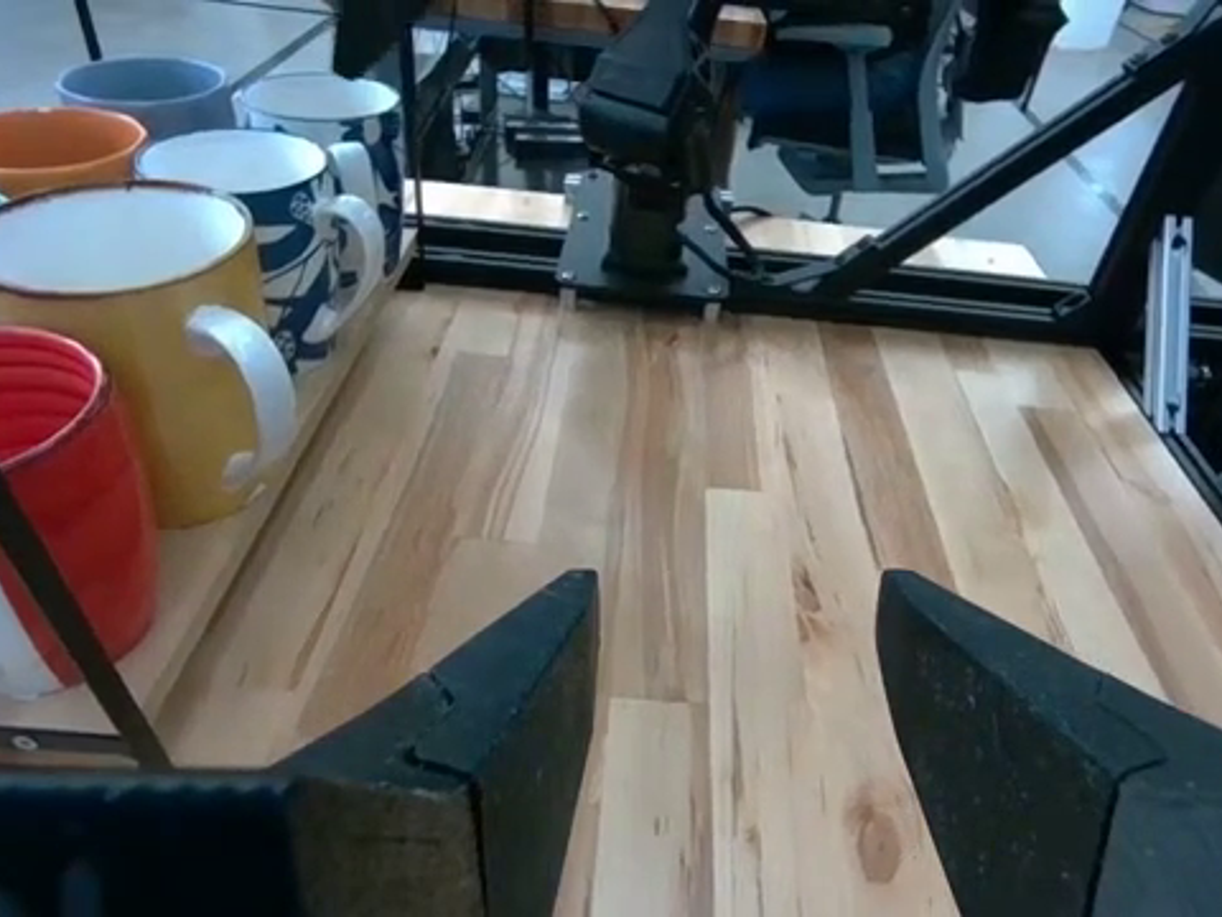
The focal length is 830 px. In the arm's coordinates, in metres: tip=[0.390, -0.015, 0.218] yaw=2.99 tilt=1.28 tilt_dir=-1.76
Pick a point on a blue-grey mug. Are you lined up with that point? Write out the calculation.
Blue-grey mug: at (271, 169)
Spot straight below the gripper: below the image
Offset right in the image: about -0.195 m
Offset up in the image: about 0.314 m
Image right, in the arm's axes = (cos(yaw), sin(yaw)) = (cos(2.99), sin(2.99)) = (-0.989, 0.151)
Image up, in the arm's axes = (-sin(yaw), cos(yaw)) = (-0.151, -0.989)
Move = offset right * image right + offset up * image up = -0.195 * (-0.989, 0.151) + 0.314 * (-0.151, -0.989) = (0.145, -0.340) m
Target = tip + move = (0.390, -0.015) + (0.145, -0.340) = (0.535, -0.355) m
Length of the move = sqrt(0.145^2 + (-0.340)^2) = 0.370 m
Lined up (within 0.02 m)? 0.370 >= 0.02, so no
